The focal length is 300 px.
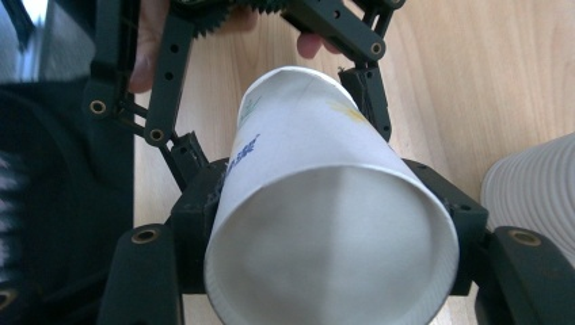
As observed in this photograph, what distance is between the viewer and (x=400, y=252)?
0.072 m

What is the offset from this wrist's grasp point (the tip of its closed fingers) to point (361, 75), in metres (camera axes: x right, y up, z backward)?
(0.025, 0.046, -0.022)

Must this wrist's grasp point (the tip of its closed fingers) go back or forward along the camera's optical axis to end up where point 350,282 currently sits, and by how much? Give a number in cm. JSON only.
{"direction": "back", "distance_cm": 3.8}

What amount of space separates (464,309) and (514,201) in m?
0.076

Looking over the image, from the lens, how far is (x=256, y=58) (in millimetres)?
239

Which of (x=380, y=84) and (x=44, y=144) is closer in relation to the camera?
(x=380, y=84)

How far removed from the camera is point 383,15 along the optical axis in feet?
0.431

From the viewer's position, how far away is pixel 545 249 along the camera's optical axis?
0.062 m

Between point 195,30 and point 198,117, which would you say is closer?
point 195,30

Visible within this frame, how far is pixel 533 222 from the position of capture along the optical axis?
15.7 cm

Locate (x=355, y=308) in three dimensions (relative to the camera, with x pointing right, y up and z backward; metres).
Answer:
(0.018, -0.038, -0.077)

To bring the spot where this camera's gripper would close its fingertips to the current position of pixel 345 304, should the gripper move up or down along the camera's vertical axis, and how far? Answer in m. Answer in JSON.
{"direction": "down", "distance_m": 0.030}

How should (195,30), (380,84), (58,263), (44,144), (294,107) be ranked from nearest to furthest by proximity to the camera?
(294,107), (195,30), (380,84), (58,263), (44,144)

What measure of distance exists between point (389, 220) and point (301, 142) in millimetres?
27

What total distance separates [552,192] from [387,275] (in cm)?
12.7

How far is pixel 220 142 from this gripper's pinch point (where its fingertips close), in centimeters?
12.9

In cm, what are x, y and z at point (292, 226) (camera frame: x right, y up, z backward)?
(0.1, -1.5, -6.9)

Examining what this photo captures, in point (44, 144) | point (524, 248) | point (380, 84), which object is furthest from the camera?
point (44, 144)

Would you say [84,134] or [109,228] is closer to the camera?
[109,228]

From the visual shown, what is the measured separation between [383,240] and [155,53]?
113 millimetres

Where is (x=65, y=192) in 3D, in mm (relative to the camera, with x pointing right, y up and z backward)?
(-194, -27, -257)

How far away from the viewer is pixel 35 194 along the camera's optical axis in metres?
0.253

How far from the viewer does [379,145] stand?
7.2cm

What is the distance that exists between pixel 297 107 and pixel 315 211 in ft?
0.105

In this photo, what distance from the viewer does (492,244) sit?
66mm

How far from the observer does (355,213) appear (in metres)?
0.068

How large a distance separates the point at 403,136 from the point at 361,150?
0.167 meters
